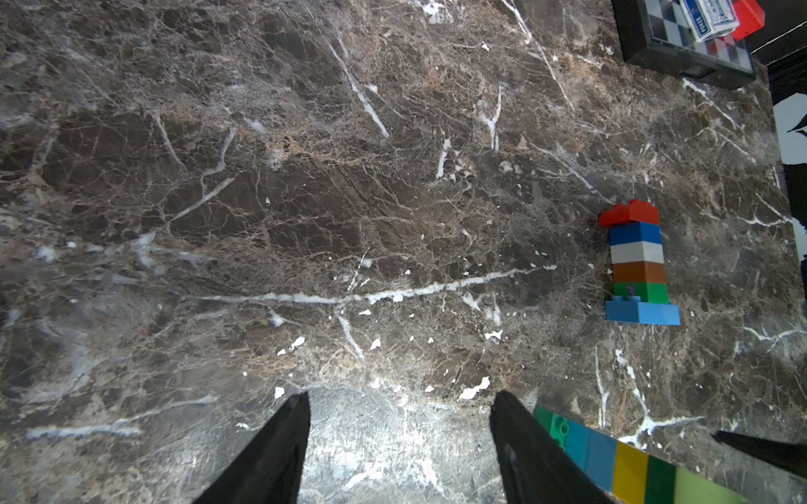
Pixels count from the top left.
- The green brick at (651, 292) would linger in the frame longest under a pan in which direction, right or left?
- Right.
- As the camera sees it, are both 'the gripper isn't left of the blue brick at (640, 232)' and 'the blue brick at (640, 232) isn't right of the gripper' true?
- No.
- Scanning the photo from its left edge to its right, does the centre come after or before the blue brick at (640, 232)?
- Before.
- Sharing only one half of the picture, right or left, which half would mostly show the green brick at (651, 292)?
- Right.
